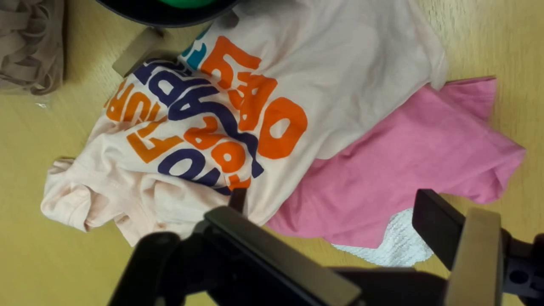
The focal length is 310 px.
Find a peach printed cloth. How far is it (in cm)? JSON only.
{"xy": [293, 92], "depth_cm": 22.5}
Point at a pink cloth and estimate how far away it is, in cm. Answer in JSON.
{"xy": [382, 174], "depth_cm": 24.4}
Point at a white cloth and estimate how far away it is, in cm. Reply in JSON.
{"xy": [398, 244], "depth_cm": 28.4}
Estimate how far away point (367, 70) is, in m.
0.211
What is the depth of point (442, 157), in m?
0.230
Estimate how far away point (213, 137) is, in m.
0.254
